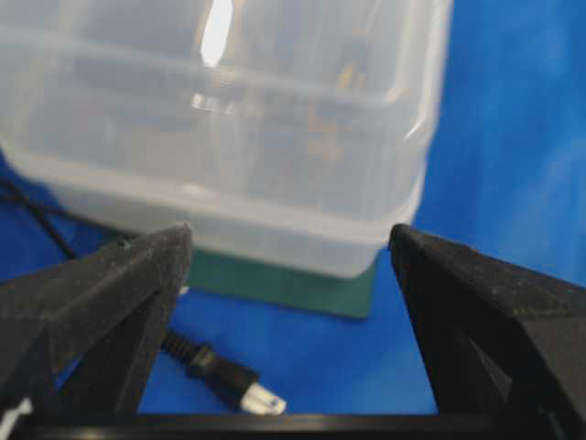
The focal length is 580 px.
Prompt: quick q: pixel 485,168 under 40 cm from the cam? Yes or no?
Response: Yes.

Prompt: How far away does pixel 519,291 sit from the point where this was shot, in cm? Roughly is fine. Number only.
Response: 10

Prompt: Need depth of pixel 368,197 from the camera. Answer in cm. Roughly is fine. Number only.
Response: 33

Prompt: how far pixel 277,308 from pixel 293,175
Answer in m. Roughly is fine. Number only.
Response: 0.08

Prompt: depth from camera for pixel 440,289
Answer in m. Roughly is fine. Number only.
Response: 0.12

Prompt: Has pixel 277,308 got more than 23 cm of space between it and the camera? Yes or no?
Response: Yes.

